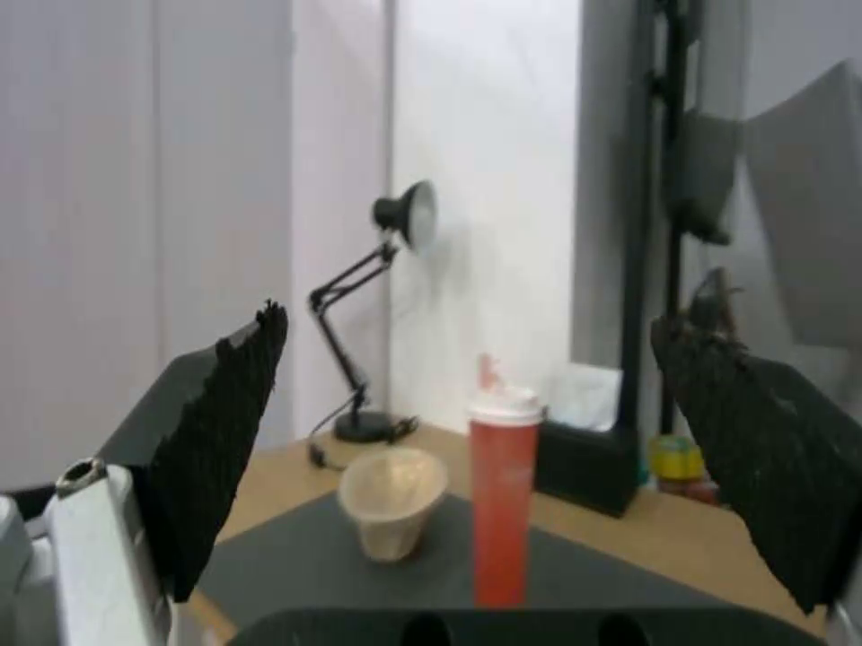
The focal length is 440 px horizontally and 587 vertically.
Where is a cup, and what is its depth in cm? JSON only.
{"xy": [502, 497], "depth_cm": 47.2}
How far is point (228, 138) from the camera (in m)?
1.244
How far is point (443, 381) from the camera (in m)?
1.132
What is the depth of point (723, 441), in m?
0.099
